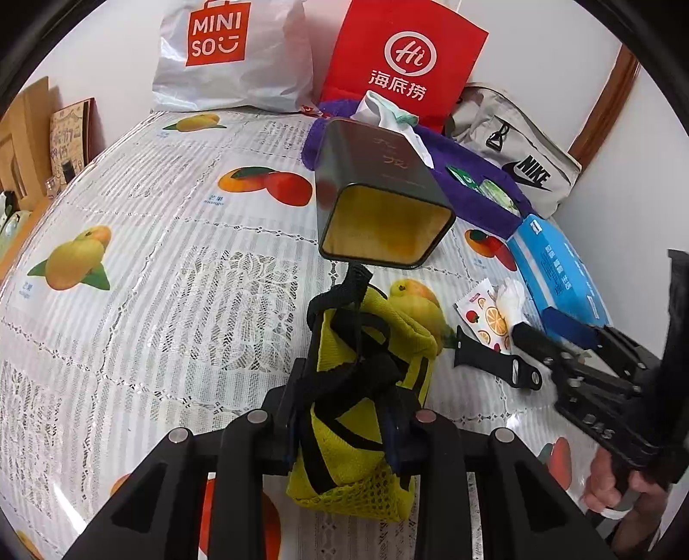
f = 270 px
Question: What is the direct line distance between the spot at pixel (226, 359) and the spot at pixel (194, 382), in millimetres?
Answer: 20 mm

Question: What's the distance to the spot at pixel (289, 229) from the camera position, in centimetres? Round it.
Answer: 18 cm

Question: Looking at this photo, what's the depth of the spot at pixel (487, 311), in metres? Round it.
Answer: 0.19 m

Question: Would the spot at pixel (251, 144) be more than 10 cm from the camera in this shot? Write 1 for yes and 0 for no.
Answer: 1

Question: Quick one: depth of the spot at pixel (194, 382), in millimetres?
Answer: 109 mm

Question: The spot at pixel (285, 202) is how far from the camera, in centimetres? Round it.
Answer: 20 cm

